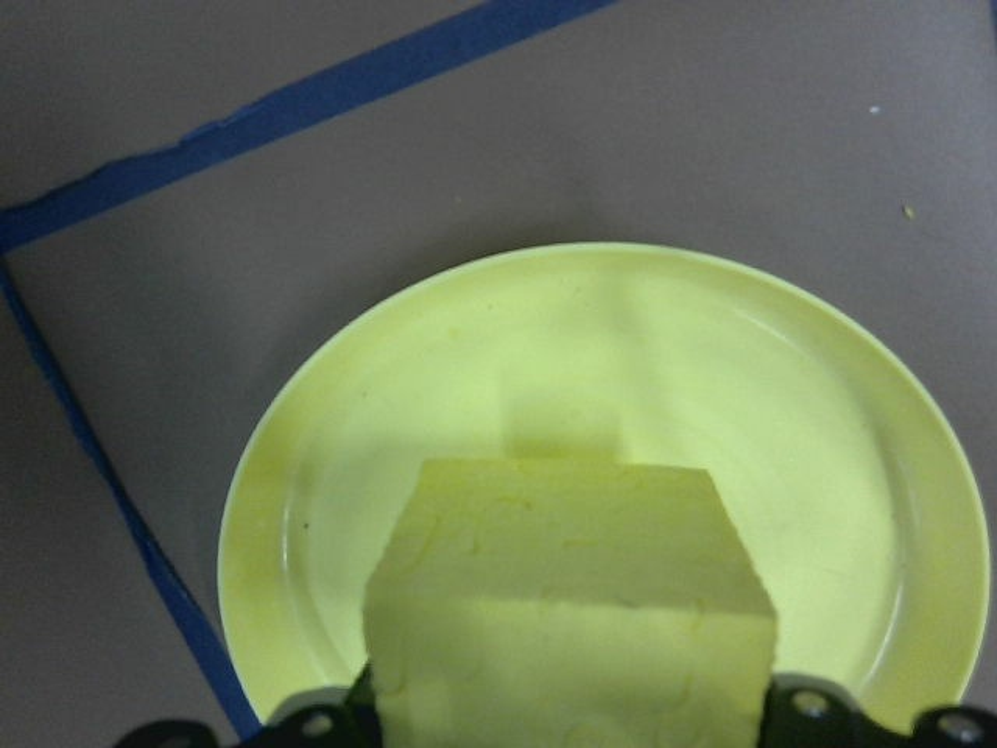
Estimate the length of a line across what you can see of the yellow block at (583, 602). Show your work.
True size ~ 6.3 cm
Edge pixels: (365, 602), (770, 602)
Apparent size = 770 - 365 = 405 px
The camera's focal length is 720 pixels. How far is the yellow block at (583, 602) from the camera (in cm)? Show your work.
Depth = focal length * true size / apparent size = 720 * 6.3 / 405 = 11.2 cm
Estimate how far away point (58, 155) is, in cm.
18.7
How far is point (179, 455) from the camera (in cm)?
21.0
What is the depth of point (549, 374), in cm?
18.9
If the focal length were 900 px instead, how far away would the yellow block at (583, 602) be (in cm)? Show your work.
Depth = focal length * true size / apparent size = 900 * 6.3 / 405 = 14.0 cm
